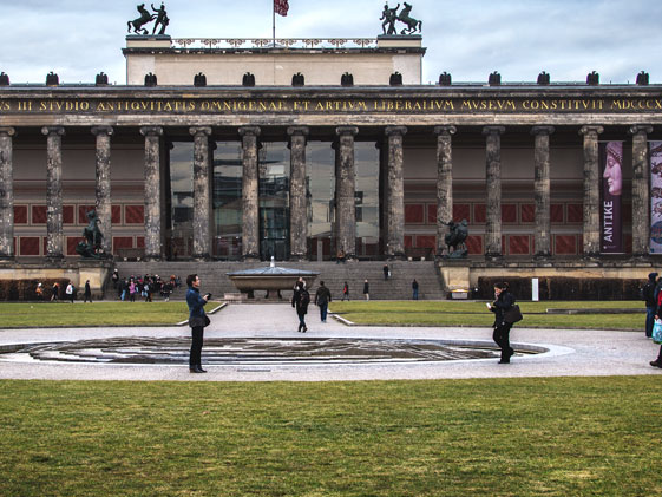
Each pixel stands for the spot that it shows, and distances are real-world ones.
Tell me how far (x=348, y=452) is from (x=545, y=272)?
6408 cm

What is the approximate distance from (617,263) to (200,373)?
197ft

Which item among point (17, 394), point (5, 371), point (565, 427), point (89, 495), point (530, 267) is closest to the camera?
point (89, 495)

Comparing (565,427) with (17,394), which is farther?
(17,394)

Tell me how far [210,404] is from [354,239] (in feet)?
196

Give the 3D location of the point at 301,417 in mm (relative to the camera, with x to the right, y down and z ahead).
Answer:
(-381, 2153, 12886)

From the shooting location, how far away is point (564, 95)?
74.4 metres

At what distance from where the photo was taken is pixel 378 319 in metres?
37.6

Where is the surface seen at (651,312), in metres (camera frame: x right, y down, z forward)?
(8.21, 1.63, 26.28)

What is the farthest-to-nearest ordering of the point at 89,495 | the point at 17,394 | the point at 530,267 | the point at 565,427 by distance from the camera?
the point at 530,267 > the point at 17,394 > the point at 565,427 > the point at 89,495

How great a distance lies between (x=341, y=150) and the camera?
243 ft

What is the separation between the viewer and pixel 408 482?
29.5 ft

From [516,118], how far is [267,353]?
54.7 meters

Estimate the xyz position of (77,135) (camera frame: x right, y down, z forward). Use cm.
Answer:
(-2000, -893, 7819)

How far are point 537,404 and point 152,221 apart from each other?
60905 mm

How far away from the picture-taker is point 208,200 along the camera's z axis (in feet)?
241

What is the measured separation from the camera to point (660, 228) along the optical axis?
74.0 m

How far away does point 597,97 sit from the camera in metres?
74.6

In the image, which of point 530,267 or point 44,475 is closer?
point 44,475

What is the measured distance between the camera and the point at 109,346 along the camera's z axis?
82.9ft

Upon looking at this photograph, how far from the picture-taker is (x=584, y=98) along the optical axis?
245 feet

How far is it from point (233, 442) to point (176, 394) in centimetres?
427

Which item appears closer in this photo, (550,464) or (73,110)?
(550,464)
